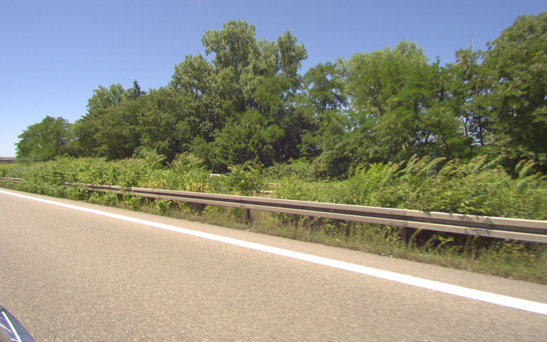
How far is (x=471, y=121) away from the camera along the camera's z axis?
103 feet

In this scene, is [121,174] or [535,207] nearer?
[535,207]

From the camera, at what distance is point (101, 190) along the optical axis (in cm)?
1331

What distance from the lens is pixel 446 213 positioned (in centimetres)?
520

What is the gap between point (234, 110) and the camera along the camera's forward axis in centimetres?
5367

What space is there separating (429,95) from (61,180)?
2906cm

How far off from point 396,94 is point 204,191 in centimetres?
2763

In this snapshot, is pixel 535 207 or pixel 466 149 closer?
pixel 535 207

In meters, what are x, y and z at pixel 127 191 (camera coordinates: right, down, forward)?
(-5.64, 0.76, 11.92)

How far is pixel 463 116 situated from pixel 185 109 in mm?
39658

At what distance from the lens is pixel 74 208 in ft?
38.0

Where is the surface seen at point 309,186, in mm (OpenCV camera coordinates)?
(898, 372, 7959)

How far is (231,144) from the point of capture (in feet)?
137

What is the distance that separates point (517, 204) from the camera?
16.0 ft

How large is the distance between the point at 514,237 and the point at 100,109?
85.3 metres

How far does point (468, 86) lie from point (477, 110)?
2780mm

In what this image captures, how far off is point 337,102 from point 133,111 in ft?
136

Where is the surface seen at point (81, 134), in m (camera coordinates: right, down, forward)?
(-44.25, -8.19, 70.25)

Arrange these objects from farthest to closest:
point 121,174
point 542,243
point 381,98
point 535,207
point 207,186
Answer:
point 381,98 > point 121,174 > point 207,186 > point 535,207 > point 542,243

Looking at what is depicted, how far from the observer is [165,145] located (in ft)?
167

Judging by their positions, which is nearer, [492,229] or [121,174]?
[492,229]

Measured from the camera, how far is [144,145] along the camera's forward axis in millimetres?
63071

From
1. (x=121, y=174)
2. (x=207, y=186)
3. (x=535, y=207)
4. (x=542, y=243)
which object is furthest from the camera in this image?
(x=121, y=174)
